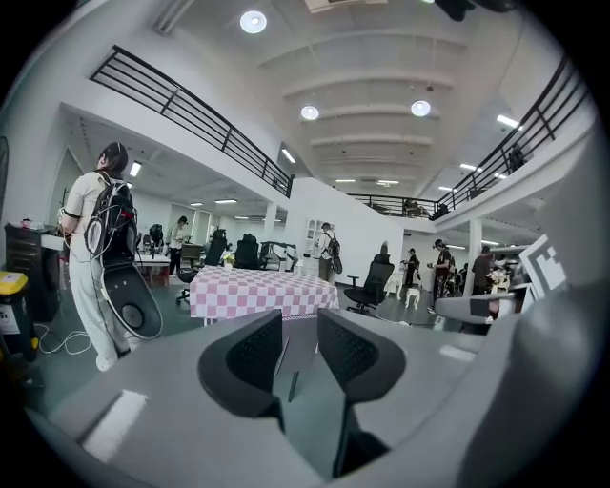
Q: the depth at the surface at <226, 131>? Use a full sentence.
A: From the viewpoint of this photo, the surface at <226, 131> is 9 ft away.
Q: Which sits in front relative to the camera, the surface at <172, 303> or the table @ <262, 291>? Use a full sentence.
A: Weighing the surface at <172, 303> against the table @ <262, 291> for camera distance, the nearer is the table @ <262, 291>.
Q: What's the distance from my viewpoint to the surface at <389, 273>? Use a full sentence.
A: The surface at <389, 273> is at a depth of 7 ft.
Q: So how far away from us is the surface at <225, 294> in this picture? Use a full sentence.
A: Along the camera's viewing axis, the surface at <225, 294> is 3 ft out.
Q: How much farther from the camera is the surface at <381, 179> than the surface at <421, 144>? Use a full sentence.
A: Taking the surface at <421, 144> as the reference, the surface at <381, 179> is farther away by 7 ft.
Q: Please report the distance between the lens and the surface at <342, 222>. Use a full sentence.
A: The depth at the surface at <342, 222> is 14 ft.
